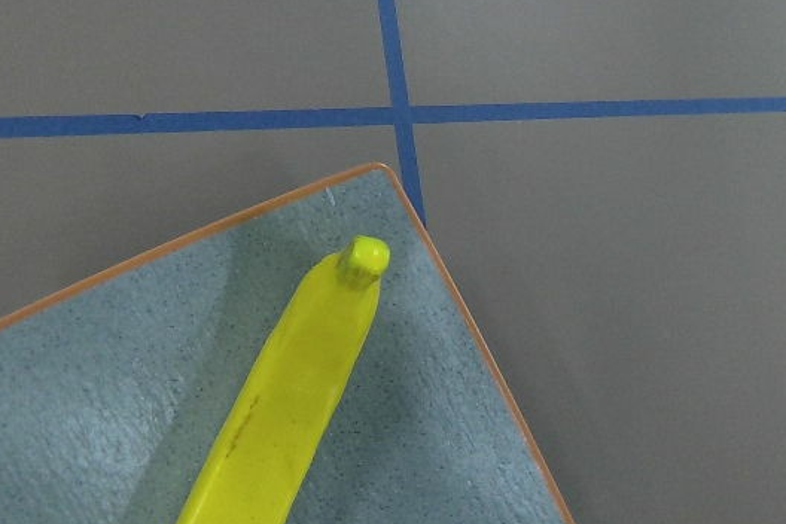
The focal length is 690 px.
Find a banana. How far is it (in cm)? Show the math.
Pixel: (232, 517)
Endpoints: (240, 394), (322, 433)
Apparent size = √((322 - 240)² + (433 - 394)²) = 91 px
Real size ≈ 3.5 cm
Depth = focal length · real size / apparent size = 690 · 3.5 / 91 = 26.5 cm
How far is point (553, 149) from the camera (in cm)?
40.4
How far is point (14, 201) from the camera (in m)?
0.315
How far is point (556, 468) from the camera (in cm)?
36.6
